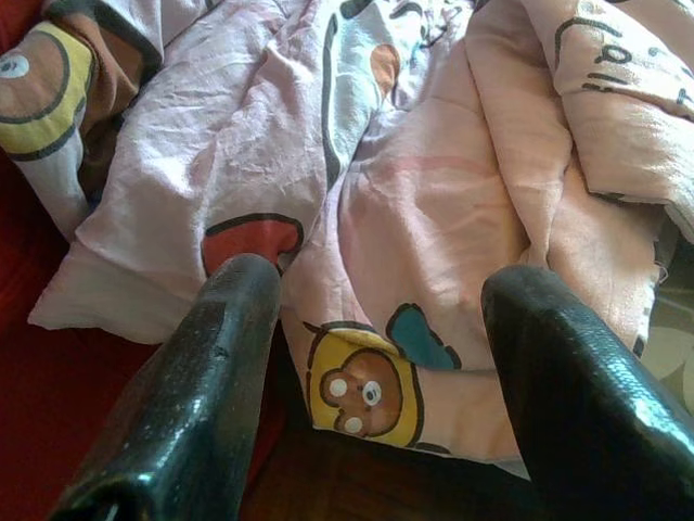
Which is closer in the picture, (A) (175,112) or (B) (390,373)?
(A) (175,112)

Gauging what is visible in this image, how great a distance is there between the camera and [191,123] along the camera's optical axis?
0.726 feet

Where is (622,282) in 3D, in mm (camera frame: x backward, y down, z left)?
(-200, 10, -125)

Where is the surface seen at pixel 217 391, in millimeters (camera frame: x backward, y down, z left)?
(-59, 18, 18)

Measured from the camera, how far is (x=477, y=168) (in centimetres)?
25.6

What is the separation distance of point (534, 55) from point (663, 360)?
0.631ft

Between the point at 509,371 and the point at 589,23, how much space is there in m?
0.226

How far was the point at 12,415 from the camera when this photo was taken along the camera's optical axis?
24.3 centimetres

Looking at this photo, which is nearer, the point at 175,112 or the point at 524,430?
the point at 524,430

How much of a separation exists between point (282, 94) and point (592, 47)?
165 millimetres

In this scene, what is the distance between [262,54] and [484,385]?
0.224 meters

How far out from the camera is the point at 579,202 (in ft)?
0.711

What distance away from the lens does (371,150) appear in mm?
277

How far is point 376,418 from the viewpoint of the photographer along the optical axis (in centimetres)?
24.8

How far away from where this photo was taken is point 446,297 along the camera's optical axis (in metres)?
0.241

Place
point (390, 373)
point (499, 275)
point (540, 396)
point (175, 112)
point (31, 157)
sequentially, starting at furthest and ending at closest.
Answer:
point (390, 373) → point (175, 112) → point (31, 157) → point (499, 275) → point (540, 396)

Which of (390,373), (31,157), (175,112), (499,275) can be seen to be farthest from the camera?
(390,373)

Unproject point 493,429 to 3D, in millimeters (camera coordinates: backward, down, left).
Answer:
(-238, 92, -78)

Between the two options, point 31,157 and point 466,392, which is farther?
point 466,392

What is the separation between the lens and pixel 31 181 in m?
0.194

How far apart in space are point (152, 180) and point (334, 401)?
0.150 m

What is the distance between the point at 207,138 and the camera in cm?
22.3

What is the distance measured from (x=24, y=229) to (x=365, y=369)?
0.189m
